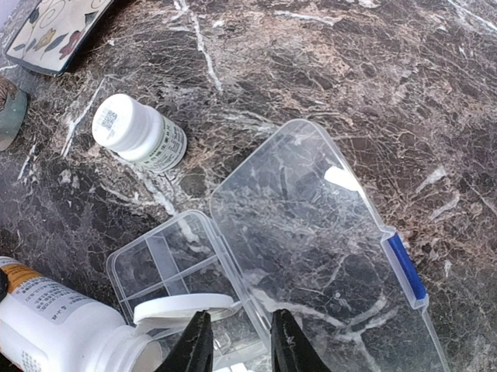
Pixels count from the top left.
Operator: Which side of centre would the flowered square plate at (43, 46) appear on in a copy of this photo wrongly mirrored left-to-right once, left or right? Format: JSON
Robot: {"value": "right"}
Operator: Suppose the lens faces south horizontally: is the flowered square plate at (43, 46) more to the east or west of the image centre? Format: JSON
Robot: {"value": "east"}
